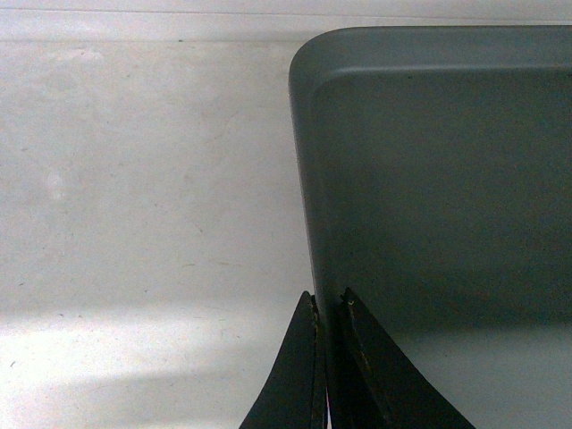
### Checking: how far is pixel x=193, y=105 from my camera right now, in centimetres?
24.2cm

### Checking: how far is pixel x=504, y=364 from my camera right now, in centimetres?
10.0cm

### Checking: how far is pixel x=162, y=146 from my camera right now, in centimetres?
22.0cm

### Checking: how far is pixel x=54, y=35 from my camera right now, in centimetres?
26.5cm

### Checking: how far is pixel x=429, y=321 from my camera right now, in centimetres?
10.3cm

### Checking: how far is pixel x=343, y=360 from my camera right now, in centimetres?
8.9cm

